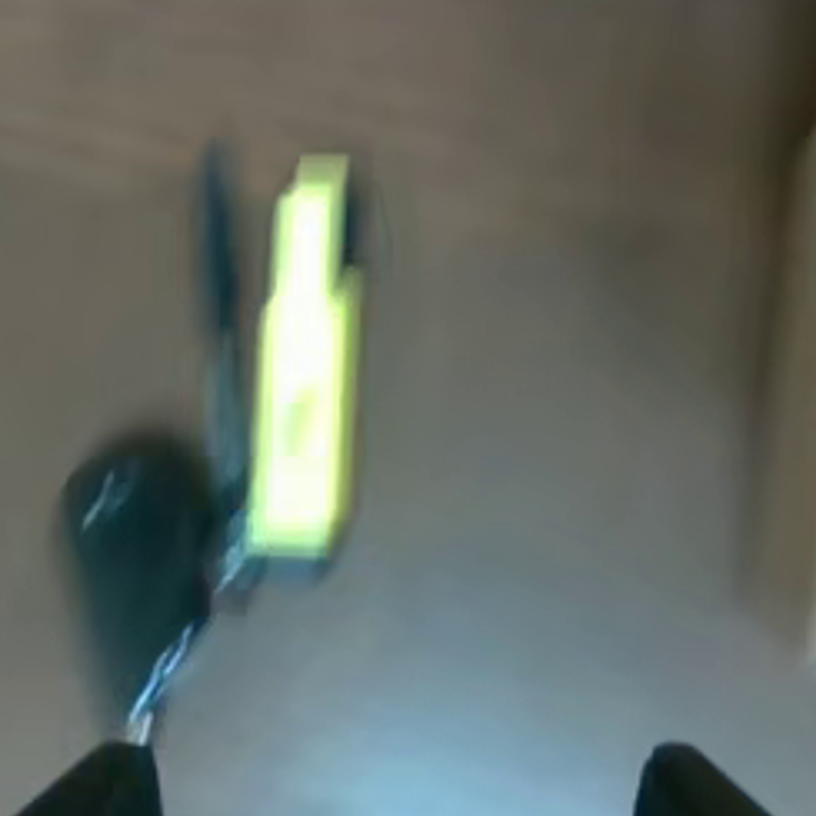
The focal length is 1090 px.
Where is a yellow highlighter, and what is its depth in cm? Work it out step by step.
Pixel: (308, 314)
Endpoints: (261, 355), (354, 362)
Span in the image = sqrt((354 - 261)^2 + (362 - 355)^2) = 93 px
Physical span ≈ 2.8 cm
Depth = focal length * physical span / span in the image = 1090 * 2.8 / 93 = 32.8 cm
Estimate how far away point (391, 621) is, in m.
0.32
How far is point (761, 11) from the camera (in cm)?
32.0
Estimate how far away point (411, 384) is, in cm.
32.7
